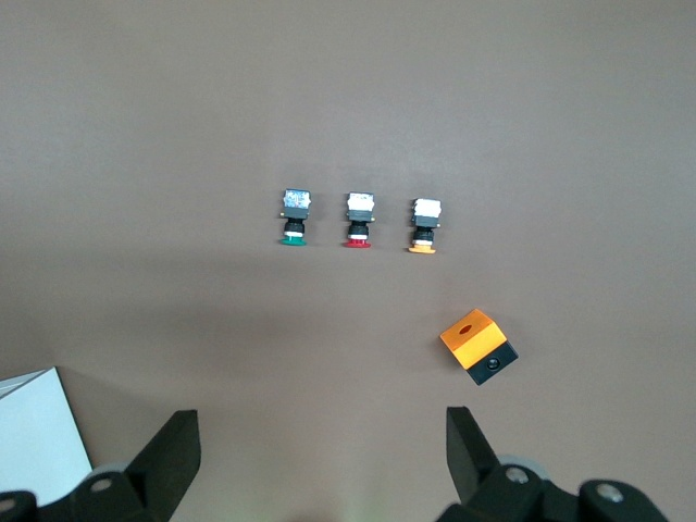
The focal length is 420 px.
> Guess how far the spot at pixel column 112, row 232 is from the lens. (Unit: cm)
roughly 61 centimetres
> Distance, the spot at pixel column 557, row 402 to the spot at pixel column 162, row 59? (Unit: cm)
roughly 79 centimetres
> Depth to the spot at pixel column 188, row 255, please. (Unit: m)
roughly 0.62 metres
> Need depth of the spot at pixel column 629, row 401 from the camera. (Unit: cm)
roughly 68 centimetres
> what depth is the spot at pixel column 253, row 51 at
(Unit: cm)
roughly 58 centimetres
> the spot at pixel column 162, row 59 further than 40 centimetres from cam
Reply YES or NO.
YES
